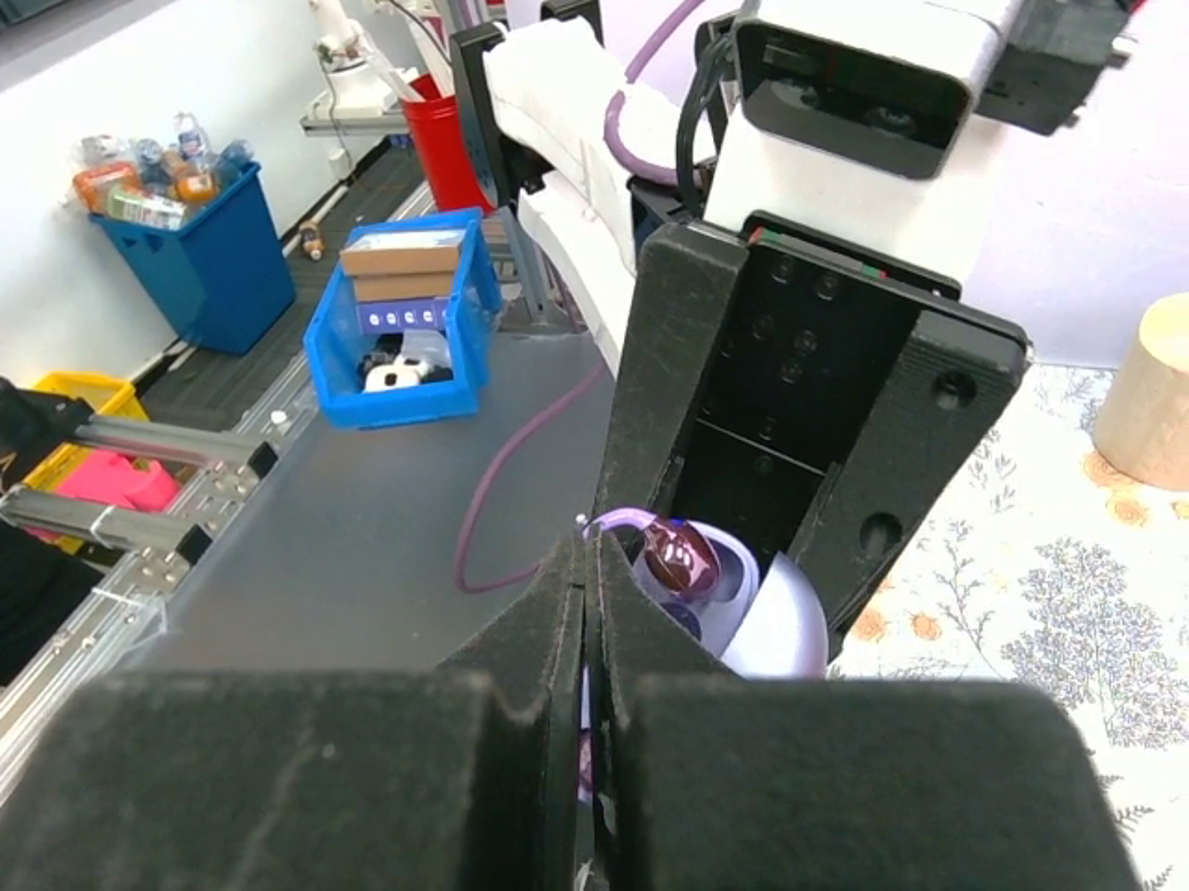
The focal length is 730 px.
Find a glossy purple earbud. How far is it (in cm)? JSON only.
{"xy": [679, 555], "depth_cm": 14.3}
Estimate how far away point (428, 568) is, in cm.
61.8
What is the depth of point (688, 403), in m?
0.16
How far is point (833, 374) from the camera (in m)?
0.17
